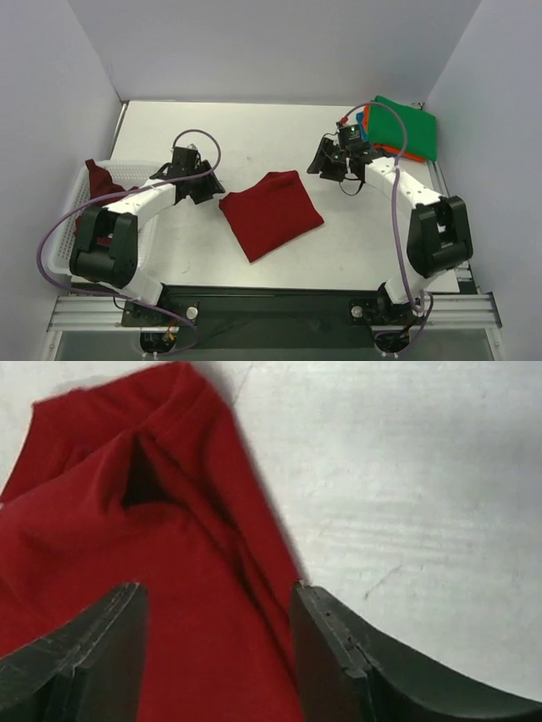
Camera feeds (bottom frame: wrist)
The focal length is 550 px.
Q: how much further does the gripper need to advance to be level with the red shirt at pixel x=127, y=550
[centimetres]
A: about 7.2cm
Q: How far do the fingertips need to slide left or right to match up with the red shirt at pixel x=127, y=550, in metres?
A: 0.040m left
